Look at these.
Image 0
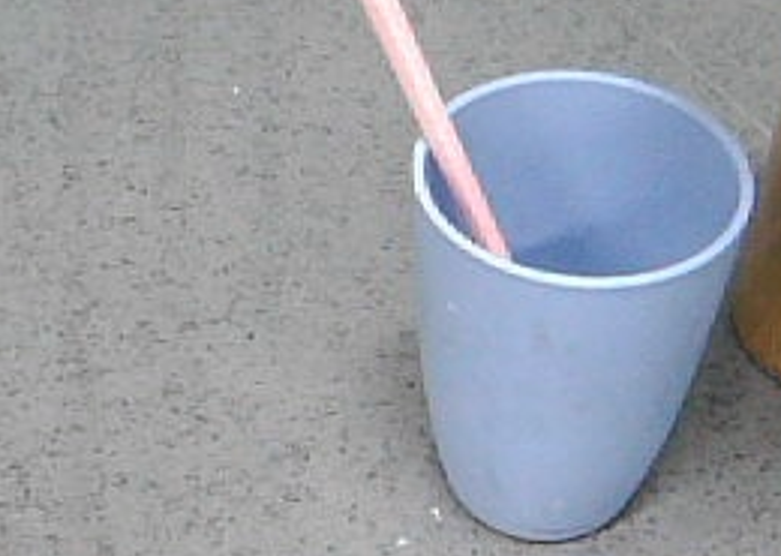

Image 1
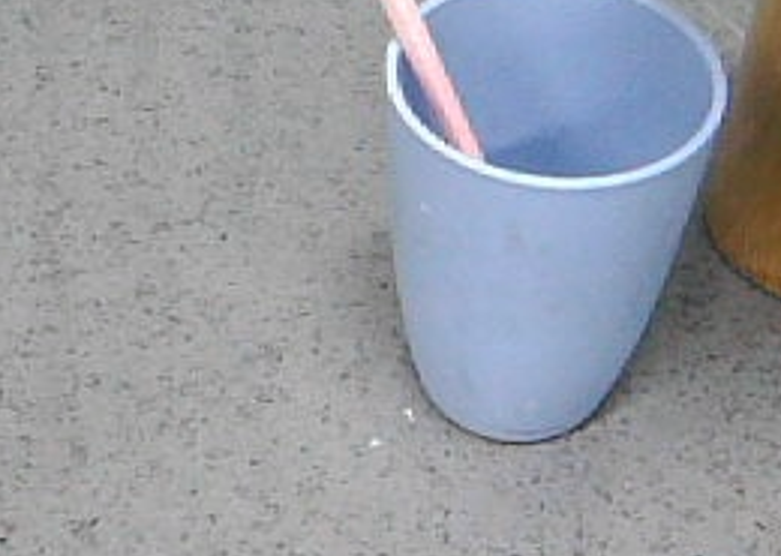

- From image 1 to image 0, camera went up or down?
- Up
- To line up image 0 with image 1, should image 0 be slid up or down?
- Up
